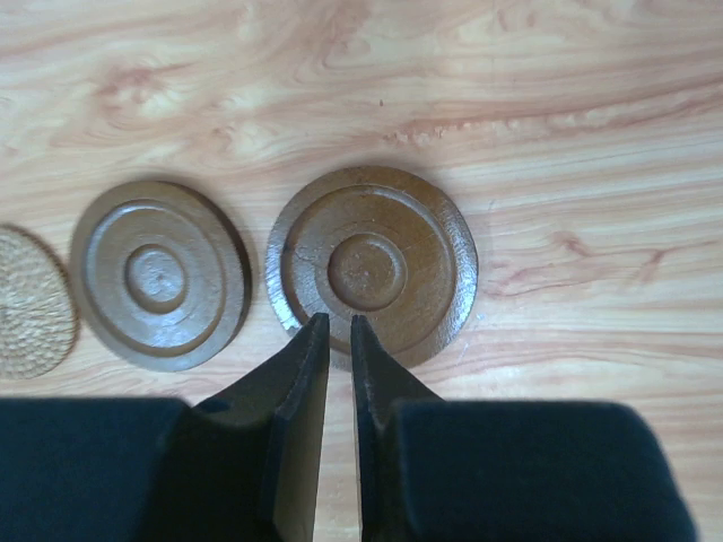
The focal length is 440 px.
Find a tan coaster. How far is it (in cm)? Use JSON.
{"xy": [38, 322], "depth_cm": 27.2}
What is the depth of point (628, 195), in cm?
20.5
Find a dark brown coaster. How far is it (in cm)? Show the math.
Position in the image: (369, 242)
Edges: (269, 239), (475, 283)
Span in the image = √((475 - 269)² + (283 - 239)²) = 211 px
Real span ≈ 10.9 cm
Depth = focal length · real span / span in the image = 440 · 10.9 / 211 = 22.7 cm
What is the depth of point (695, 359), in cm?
21.5
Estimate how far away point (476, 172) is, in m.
0.215
